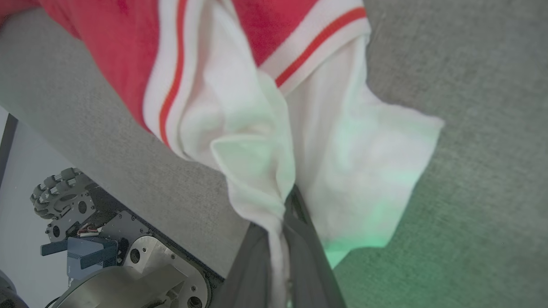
(1) In this picture, how far from the camera is the spot at (55,80)?
Solution: 15.3 cm
(2) The spot at (121,293) and the spot at (385,47): which of them is farther from the lens?
Solution: the spot at (121,293)
(3) What is the true 3D distance from the spot at (385,47) to the spot at (497,48)?
Solution: 3.7 cm
(4) Can you tell how far the spot at (497,48) is from the camera?
Solution: 7.4 cm
